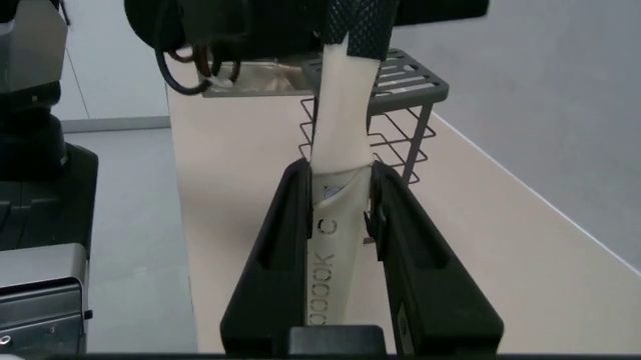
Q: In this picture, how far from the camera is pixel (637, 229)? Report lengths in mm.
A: 443 mm
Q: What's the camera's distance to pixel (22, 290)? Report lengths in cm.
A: 32.3 cm
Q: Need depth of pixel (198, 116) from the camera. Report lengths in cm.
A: 54.4 cm
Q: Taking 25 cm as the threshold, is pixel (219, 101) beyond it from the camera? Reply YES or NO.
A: YES
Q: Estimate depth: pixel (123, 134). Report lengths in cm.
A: 170.4 cm
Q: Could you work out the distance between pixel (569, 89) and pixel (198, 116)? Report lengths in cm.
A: 59.9 cm
